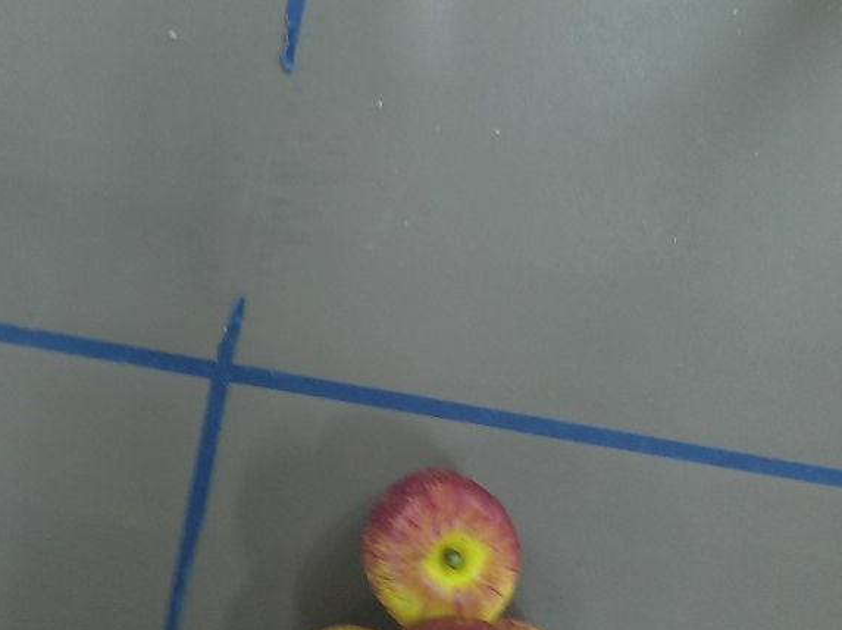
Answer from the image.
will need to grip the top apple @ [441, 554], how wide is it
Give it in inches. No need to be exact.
3 inches

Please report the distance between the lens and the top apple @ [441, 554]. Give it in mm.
305 millimeters

